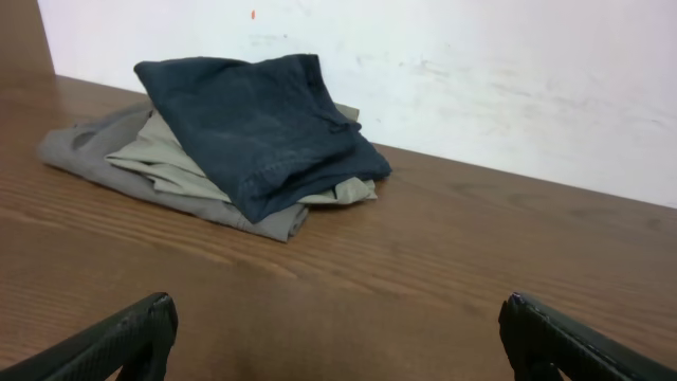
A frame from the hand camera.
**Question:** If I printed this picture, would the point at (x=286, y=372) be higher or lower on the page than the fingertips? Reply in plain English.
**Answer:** The point at (x=286, y=372) is lower in the picture.

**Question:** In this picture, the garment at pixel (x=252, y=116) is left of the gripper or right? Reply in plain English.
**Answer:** For alignment with the garment at pixel (x=252, y=116), the direction of travel is left.

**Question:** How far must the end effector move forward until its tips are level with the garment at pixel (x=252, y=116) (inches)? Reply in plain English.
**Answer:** The along-axis distance from the fingertips to the garment at pixel (x=252, y=116) works out to 14.2 inches.

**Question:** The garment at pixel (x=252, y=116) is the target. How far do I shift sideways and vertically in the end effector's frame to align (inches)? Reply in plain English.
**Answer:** The in-plane displacement from the gripper axis to the garment at pixel (x=252, y=116) amounts to 4.4 inches left and 1.3 inches down.

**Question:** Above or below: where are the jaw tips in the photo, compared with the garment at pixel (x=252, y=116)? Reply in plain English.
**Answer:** The jaw tips appear below the garment at pixel (x=252, y=116) in the photo.

